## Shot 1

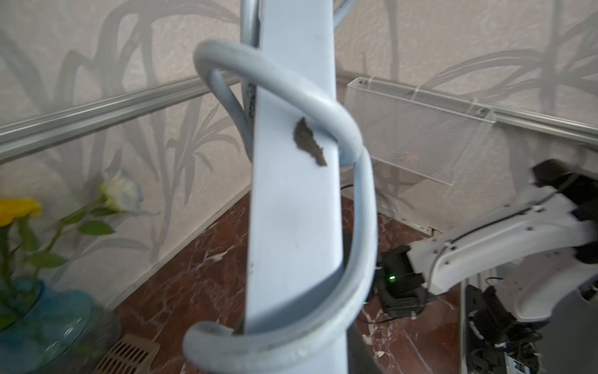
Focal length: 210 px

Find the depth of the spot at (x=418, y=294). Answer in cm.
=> About 30.6 cm.
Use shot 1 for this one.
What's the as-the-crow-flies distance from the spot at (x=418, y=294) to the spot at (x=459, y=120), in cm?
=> Around 47.5 cm, point to point.
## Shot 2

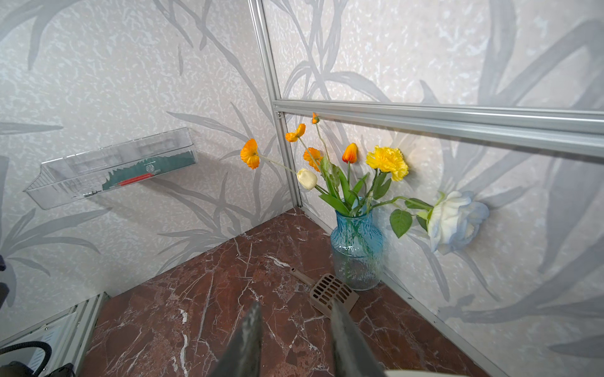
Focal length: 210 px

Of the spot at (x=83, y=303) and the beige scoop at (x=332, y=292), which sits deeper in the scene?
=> The spot at (x=83, y=303) is more distant.
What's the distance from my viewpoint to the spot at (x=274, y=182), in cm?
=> Roughly 86.2 cm.
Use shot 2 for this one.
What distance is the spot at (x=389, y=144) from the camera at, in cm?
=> It's 41.7 cm away.
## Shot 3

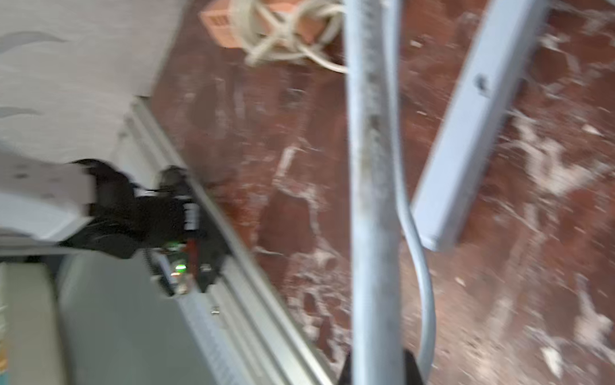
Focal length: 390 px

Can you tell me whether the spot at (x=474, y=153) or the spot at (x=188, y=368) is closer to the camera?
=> I'd say the spot at (x=474, y=153).
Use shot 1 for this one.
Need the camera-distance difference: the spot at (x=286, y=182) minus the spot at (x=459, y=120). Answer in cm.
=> That's about -49.3 cm.
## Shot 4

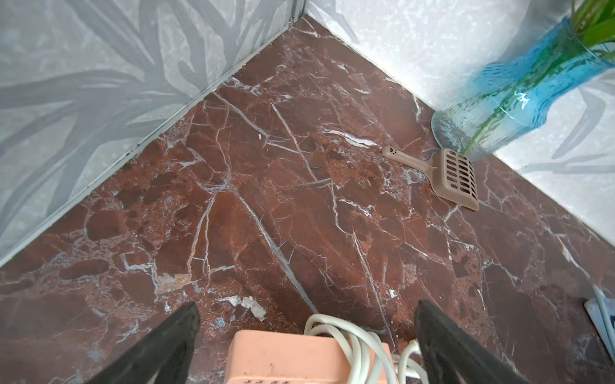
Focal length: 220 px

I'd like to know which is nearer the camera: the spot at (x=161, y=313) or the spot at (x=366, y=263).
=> The nearer one is the spot at (x=161, y=313).
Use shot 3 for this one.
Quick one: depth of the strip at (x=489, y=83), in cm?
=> That's 25.5 cm.
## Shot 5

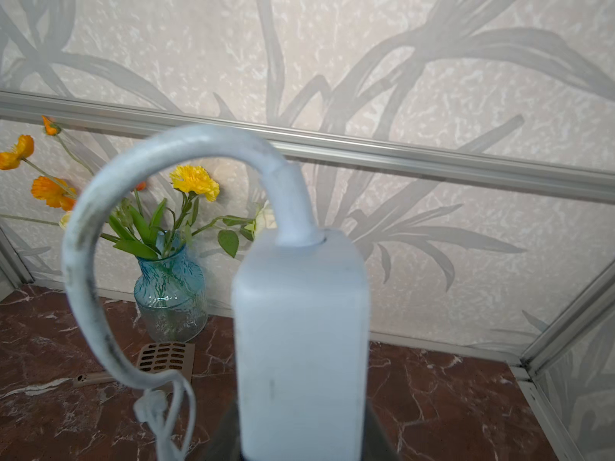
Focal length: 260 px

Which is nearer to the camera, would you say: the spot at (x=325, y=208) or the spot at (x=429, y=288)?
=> The spot at (x=325, y=208) sits closer.
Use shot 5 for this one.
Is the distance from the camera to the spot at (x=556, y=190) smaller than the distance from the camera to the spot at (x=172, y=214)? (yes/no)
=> yes
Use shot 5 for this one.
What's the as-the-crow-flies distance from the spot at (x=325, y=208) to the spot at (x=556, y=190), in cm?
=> I get 33.0 cm.
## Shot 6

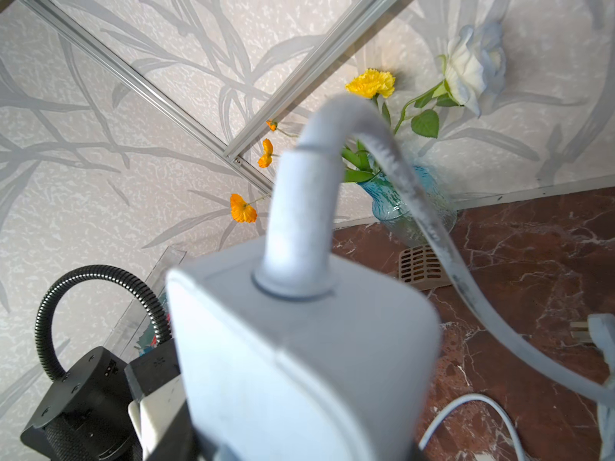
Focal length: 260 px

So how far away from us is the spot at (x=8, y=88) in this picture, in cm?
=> The spot at (x=8, y=88) sits about 50.7 cm away.
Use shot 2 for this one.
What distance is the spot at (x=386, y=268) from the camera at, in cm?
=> Around 55.6 cm.
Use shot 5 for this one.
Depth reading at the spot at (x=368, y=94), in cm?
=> 36.4 cm.
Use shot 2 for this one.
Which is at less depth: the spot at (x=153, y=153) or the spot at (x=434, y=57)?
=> That would be the spot at (x=434, y=57).
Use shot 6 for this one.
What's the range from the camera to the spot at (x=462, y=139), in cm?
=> 46.6 cm from the camera.
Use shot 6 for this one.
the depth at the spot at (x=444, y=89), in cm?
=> 32.8 cm or so.
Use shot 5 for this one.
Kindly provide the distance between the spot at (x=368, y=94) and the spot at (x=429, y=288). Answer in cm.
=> ~37.8 cm
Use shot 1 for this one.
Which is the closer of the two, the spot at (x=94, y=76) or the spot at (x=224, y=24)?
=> the spot at (x=94, y=76)
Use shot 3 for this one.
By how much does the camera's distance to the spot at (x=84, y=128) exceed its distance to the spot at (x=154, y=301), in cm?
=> 14.1 cm farther.
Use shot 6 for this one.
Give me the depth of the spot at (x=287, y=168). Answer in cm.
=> Looks like 5.1 cm.
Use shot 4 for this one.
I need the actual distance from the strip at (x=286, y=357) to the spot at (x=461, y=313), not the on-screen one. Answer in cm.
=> The distance is about 27.3 cm.
